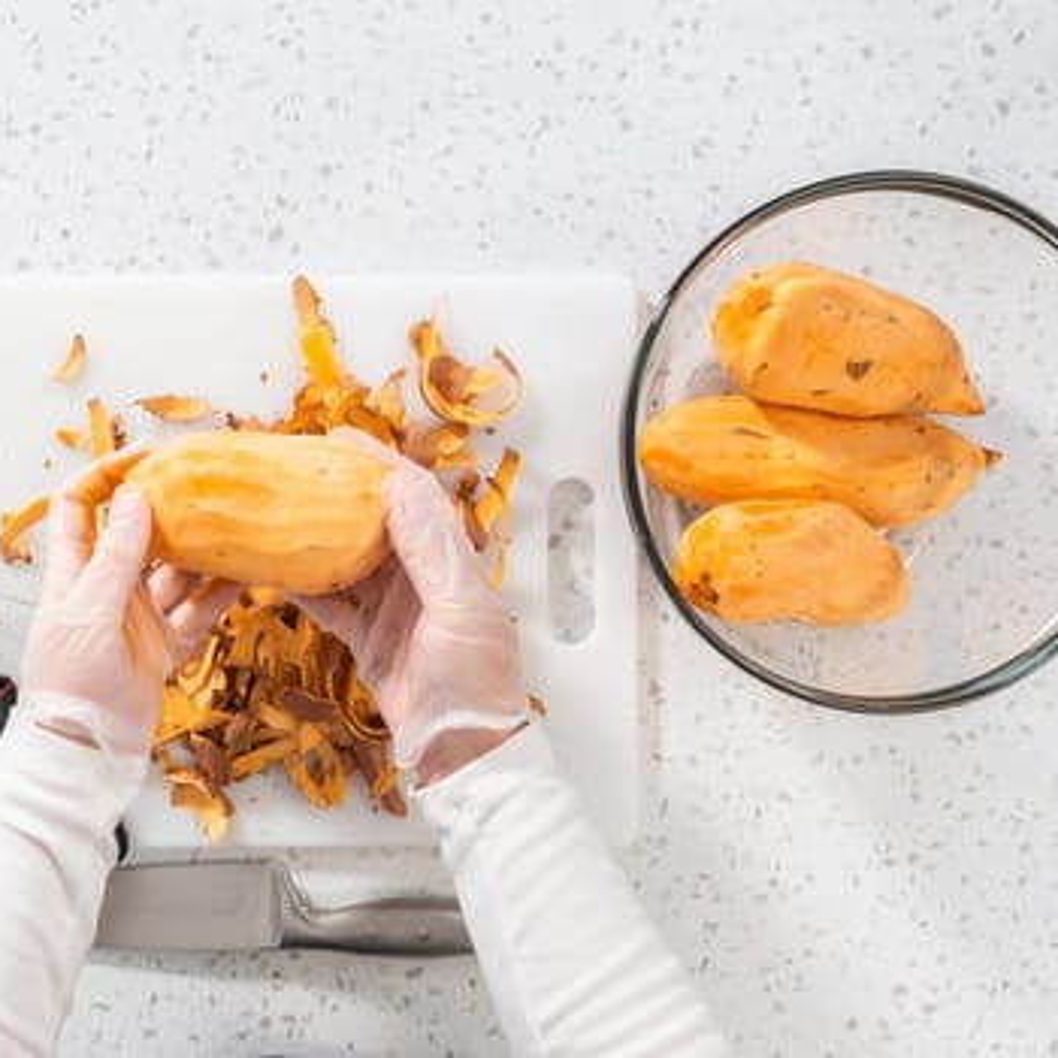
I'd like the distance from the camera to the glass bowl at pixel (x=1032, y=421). Looks like 110.5 cm.
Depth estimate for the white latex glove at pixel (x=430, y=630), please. 100.3 cm from the camera.
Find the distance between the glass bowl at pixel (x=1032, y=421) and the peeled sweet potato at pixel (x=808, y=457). Just about 14.9 cm.
